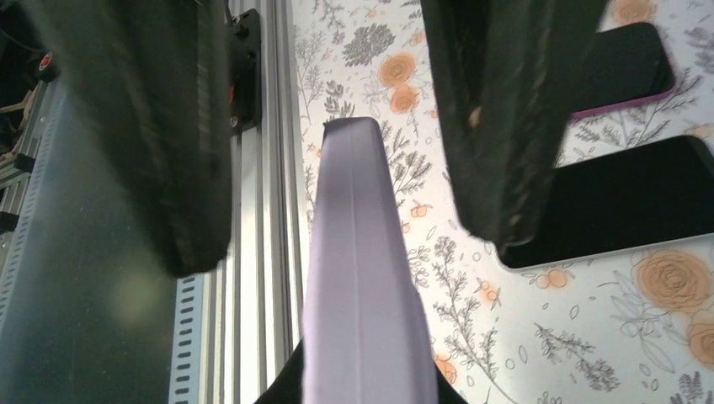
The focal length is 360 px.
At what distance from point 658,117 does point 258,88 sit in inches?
15.84

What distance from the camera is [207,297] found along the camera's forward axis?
38.0cm

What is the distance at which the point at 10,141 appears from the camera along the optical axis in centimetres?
106.8

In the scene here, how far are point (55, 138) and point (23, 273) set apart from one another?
0.251 meters

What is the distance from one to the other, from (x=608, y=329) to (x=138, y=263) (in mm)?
483

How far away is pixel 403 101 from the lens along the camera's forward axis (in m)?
0.363

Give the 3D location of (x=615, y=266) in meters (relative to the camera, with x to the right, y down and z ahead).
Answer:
(0.175, 0.042, 0.244)

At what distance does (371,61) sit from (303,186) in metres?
0.158

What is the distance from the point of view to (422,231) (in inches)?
12.20

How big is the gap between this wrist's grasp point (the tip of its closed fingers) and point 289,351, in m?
0.254

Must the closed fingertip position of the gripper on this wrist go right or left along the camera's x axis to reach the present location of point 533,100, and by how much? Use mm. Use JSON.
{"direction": "right", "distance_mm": 19}

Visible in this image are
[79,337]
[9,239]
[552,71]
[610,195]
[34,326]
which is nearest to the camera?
[552,71]

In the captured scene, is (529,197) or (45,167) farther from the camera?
(45,167)

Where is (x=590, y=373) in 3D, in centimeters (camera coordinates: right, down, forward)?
(15.0, 10.8, 23.1)

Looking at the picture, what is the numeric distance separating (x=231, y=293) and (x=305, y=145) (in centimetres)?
17.5

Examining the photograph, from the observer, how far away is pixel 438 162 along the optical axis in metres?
0.325

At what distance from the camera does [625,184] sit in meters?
0.251

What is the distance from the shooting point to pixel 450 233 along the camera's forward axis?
0.300 m

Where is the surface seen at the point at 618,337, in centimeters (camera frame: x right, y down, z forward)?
(16.8, 8.6, 23.1)

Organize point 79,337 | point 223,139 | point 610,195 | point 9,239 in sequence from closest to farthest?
point 223,139 < point 610,195 < point 79,337 < point 9,239

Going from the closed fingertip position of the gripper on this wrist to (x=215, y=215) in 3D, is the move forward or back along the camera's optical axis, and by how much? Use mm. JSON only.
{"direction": "back", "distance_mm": 42}

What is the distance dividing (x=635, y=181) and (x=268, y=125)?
360 millimetres

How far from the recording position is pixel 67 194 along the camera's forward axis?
0.568 metres

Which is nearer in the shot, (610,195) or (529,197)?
(529,197)

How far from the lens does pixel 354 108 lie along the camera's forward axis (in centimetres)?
38.6

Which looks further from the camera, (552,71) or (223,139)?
(223,139)

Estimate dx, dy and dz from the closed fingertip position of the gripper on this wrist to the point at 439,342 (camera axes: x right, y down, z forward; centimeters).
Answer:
(5.9, 7.0, 18.0)
